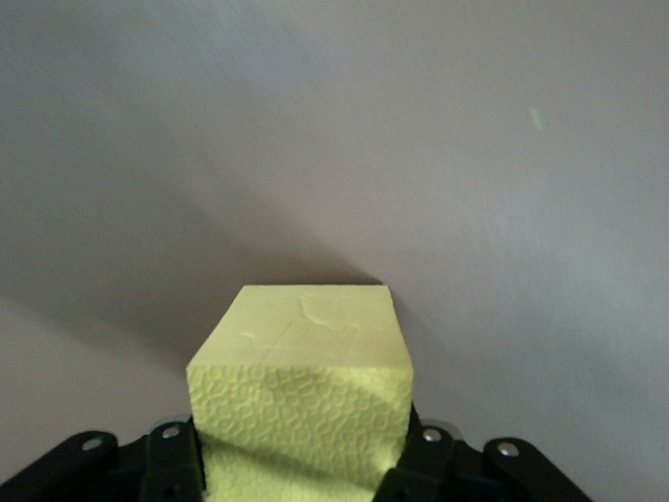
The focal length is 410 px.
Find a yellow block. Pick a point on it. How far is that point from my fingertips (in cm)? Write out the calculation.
Where the fingertips would meet: pixel (312, 408), depth ≈ 16.4 cm
Yellow block: pixel (300, 379), depth ≈ 10.9 cm
Ahead = object depth - fingertip depth = 10.9 - 16.4 = -5.5 cm
Right of the fingertips ≈ 0.0 cm
Down from the fingertips ≈ -2.9 cm
Straight-line distance = sqrt(ahead^2 + right^2 + down^2) = sqrt((-5.5)^2 + 0.0^2 + (-2.9)^2) = 6.2 cm
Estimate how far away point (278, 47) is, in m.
0.15
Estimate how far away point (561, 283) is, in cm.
16.7
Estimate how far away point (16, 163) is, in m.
0.16
